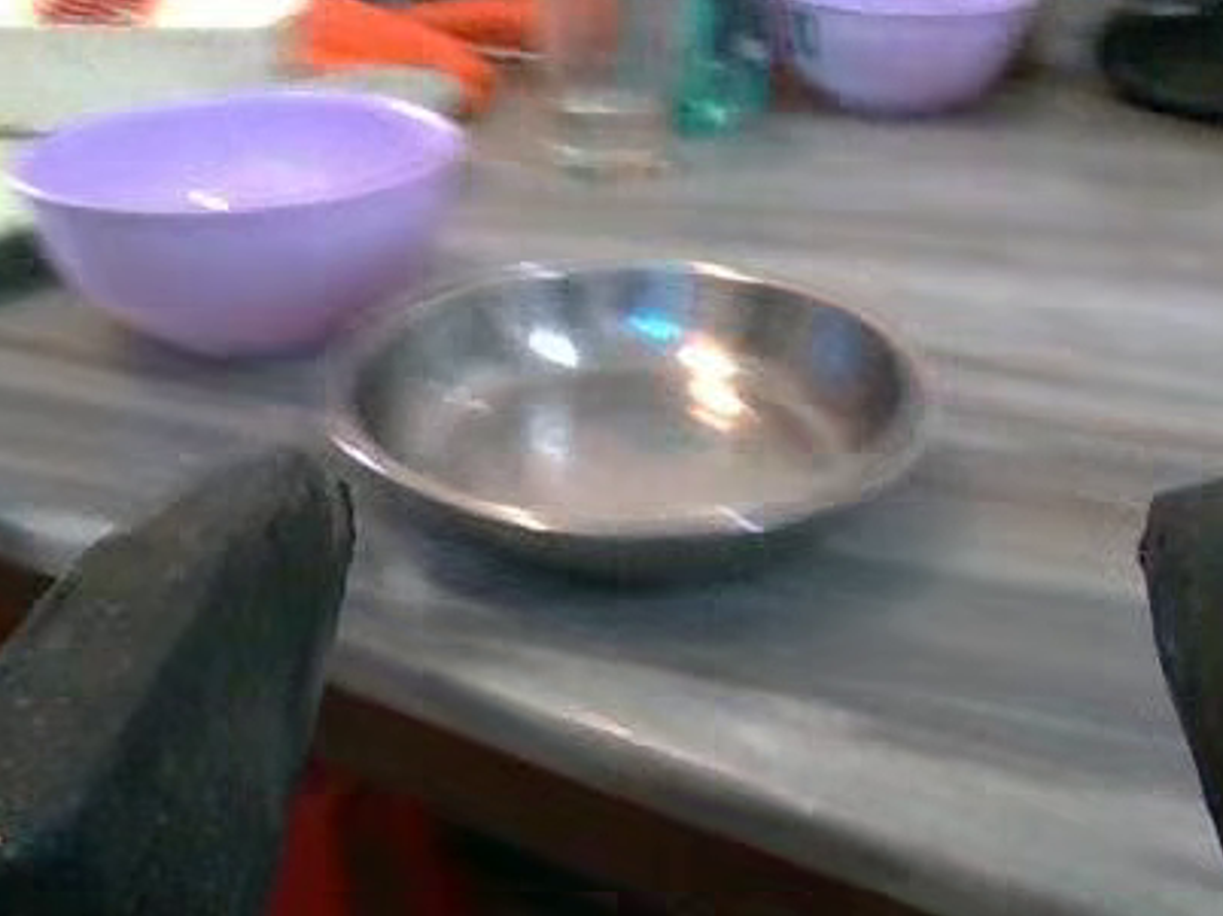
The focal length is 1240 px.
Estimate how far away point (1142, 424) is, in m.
0.367
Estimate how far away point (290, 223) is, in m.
0.353
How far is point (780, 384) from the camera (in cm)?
36.2
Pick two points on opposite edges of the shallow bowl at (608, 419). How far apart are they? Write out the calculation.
Actual size ≈ 14.7 cm
Edge pixels: (333, 419), (923, 419)
Apparent size = 923 − 333 = 590 px
